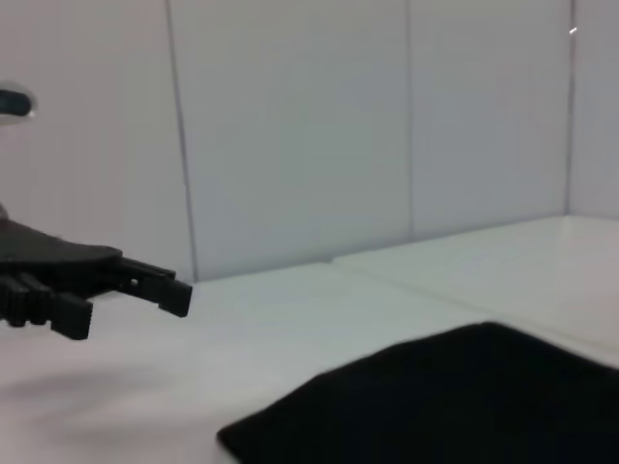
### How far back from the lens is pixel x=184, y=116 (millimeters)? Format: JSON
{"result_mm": 781}

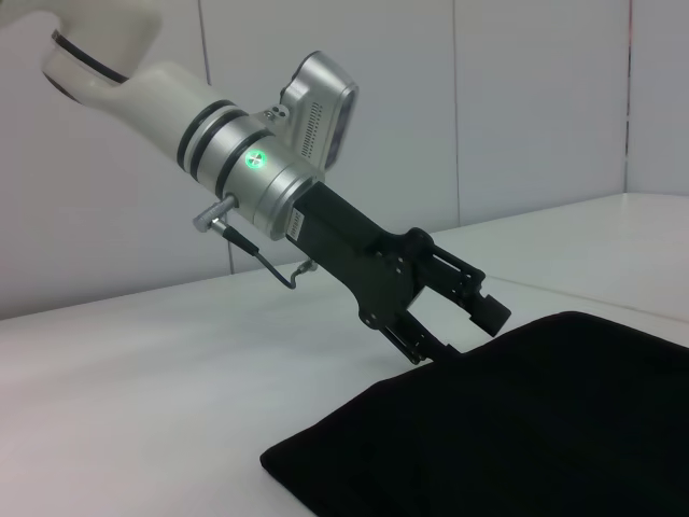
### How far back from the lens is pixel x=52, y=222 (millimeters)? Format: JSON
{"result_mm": 741}

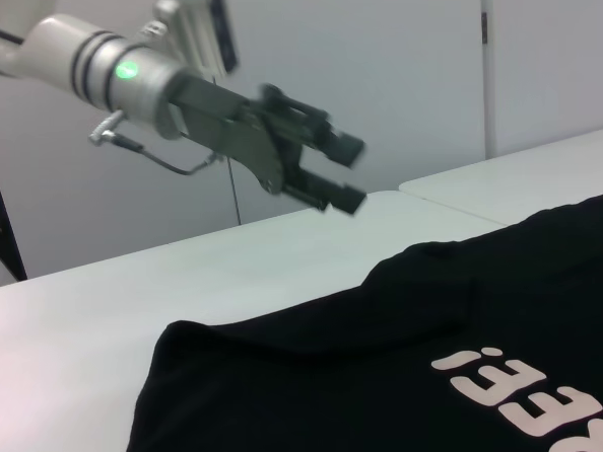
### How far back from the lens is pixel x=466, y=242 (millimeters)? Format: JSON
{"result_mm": 617}

